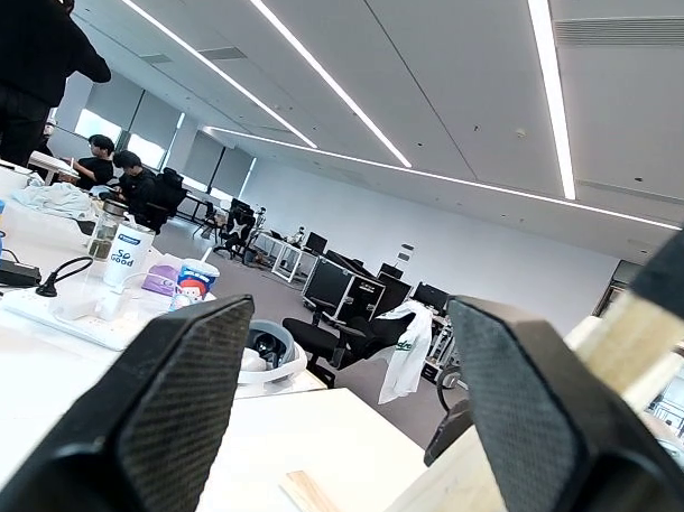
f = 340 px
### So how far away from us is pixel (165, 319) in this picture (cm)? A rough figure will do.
7 cm

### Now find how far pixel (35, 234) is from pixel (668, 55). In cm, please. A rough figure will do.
301 cm

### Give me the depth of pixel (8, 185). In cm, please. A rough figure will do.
140 cm

